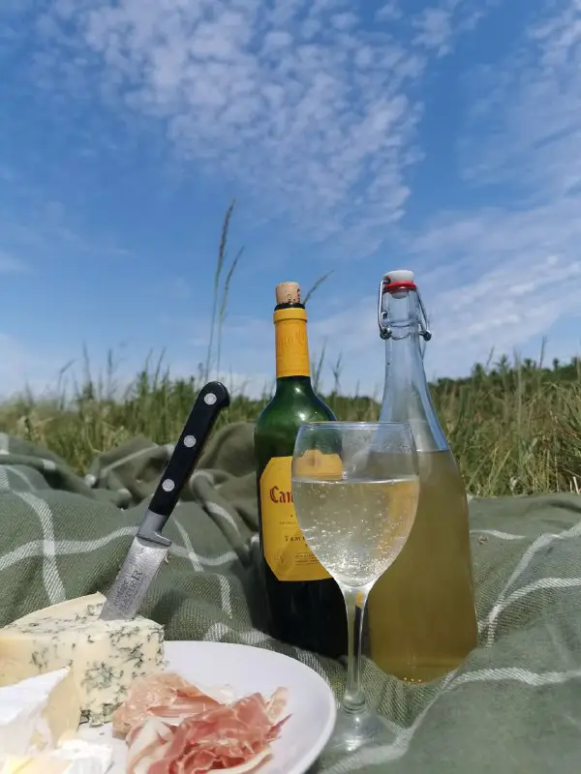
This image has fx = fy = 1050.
Any idea how wide the wine glass is? Reply in plain English.
Probably around 0.071 m.
How far off is the glass bottle with cloudy liquid at (439,528) from the knife at (163,507)? Reply in plain English.
Straight line: 0.206 m.
how long the wine glass is? Reply in plain English.
Somewhere around 0.211 m.
What would a ruler say the glass bottle with cloudy liquid at (439,528) is, lengthwise? Reply in plain English.
Probably 0.303 m.
In the real world, how long is the green glass bottle at (278,523)? Reply in plain English.
About 0.278 m.
